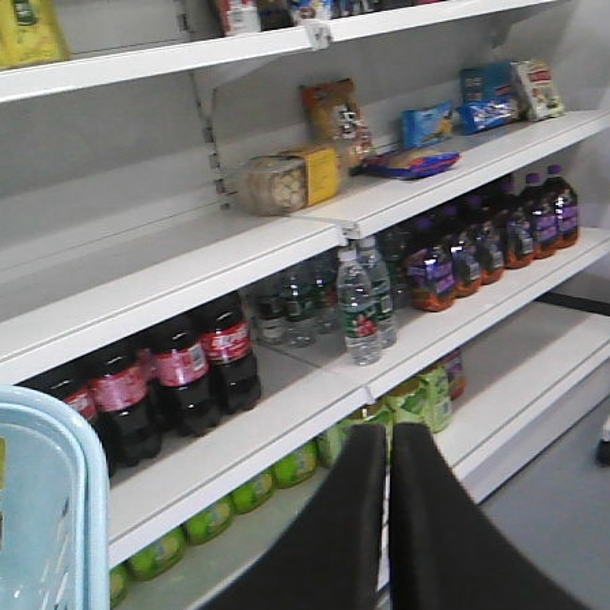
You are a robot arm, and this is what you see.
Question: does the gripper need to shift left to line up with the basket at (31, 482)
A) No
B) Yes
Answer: B)

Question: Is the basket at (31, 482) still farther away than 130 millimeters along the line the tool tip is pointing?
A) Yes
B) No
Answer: A)

